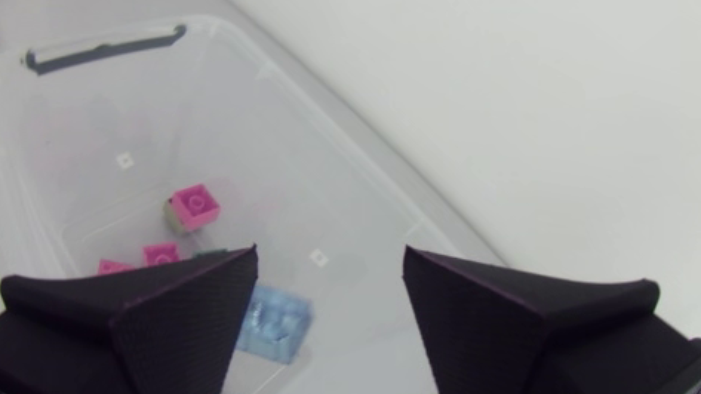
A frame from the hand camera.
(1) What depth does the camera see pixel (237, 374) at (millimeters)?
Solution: 245 millimeters
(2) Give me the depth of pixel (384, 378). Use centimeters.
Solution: 31.1 centimeters
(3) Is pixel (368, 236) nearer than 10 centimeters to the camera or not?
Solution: no
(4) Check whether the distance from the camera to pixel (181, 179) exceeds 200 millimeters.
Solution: yes
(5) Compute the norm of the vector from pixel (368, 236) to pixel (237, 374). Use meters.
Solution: 0.164 meters
